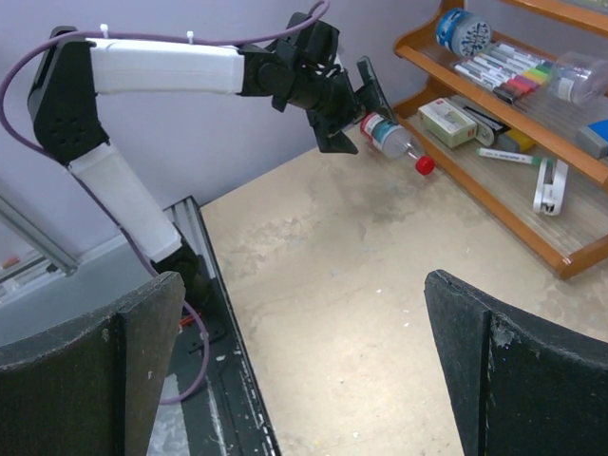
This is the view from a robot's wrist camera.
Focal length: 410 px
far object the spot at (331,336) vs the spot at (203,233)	the spot at (203,233)
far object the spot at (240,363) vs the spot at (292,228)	the spot at (292,228)
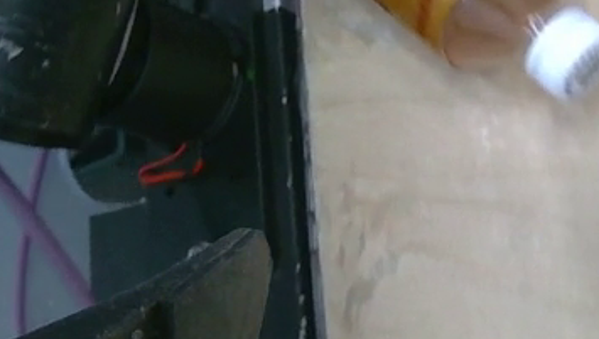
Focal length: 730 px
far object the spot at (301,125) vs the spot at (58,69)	the spot at (301,125)
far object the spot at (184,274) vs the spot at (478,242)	the spot at (478,242)
